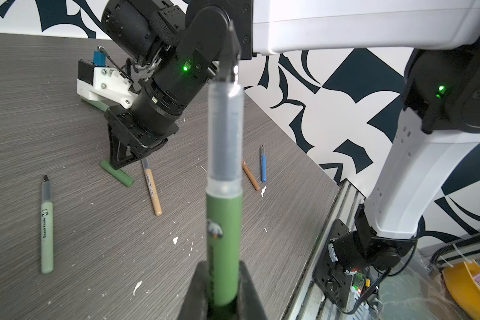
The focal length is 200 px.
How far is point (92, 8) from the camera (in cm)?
50.8
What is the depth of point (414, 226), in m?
0.317
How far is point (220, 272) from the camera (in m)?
0.063
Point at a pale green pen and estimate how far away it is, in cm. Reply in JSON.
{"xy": [46, 233], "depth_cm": 24.1}
